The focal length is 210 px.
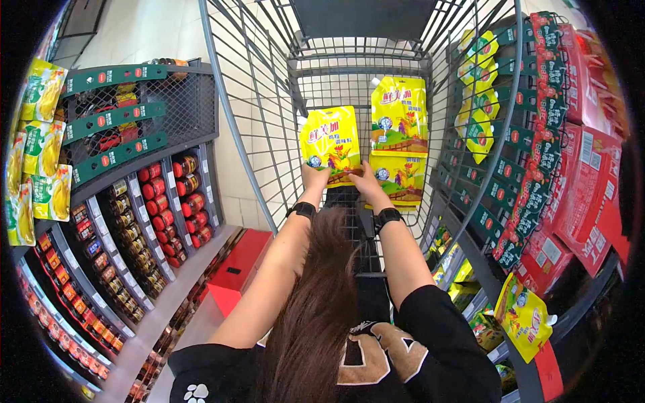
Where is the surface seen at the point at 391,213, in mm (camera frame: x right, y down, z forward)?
(144, 49, 405)

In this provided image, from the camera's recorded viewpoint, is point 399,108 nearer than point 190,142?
Yes

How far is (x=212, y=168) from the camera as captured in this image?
1.10 metres

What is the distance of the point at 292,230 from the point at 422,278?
233 millimetres

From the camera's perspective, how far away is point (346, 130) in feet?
1.84

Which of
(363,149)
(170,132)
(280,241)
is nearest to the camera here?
(280,241)

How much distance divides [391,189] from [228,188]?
1013 mm

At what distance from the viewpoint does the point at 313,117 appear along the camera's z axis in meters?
0.56

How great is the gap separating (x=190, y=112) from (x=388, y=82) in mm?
895

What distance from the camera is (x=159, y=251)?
713mm

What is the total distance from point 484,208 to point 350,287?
58.6 centimetres

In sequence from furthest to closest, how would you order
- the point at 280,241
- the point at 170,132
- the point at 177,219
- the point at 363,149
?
the point at 177,219, the point at 170,132, the point at 363,149, the point at 280,241

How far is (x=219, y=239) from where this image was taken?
1.19 m

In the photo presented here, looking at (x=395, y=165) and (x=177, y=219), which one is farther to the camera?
(x=177, y=219)

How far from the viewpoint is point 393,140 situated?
0.53m

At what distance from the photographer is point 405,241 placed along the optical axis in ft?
1.11

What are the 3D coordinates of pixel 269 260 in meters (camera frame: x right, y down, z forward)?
(-0.080, 0.112, 0.304)

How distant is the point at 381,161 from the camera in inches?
22.06

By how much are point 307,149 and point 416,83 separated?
1.251ft

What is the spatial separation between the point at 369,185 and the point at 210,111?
969mm

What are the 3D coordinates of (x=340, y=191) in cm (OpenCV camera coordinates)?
(9.7, 1.1, 103.1)

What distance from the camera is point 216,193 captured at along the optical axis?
1.18 metres
